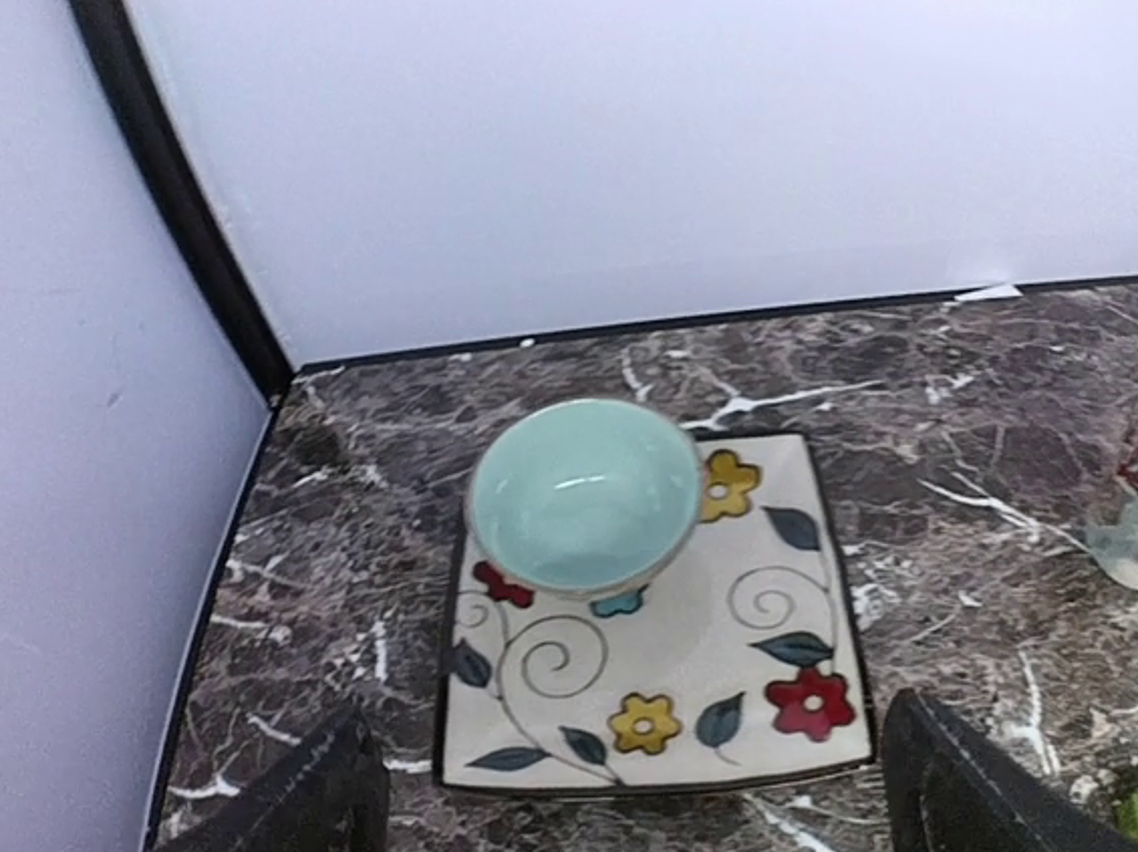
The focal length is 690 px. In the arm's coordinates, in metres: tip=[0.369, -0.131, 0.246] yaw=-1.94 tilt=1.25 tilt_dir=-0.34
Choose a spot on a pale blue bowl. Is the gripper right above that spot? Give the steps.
Pale blue bowl: at (587, 494)
Spot straight below the gripper: below the picture
Offset right in the picture ≈ -0.041 m
Offset up in the picture ≈ 0.200 m
Picture right, in the arm's axes = (cos(yaw), sin(yaw)) = (cos(-1.94), sin(-1.94)) = (-0.361, -0.933)
Picture up, in the arm's axes = (-sin(yaw), cos(yaw)) = (0.933, -0.361)
Move = offset right · picture right + offset up · picture up = -0.041 · (-0.361, -0.933) + 0.200 · (0.933, -0.361) = (0.201, -0.034) m
Target = tip + move = (0.369, -0.131) + (0.201, -0.034) = (0.570, -0.165) m
Distance to move = √(0.201² + (-0.034)²) = 0.204 m
Lined up (within 0.02 m)? 0.204 ≥ 0.02, so no
